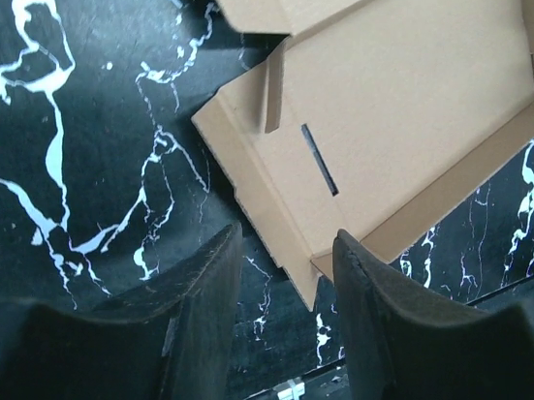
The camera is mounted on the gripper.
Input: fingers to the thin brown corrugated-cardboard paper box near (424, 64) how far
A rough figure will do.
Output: 16 cm.
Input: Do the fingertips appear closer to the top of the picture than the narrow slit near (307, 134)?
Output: No.
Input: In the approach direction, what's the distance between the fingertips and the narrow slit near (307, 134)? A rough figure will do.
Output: 8 cm.
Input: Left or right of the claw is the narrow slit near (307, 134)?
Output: Right.
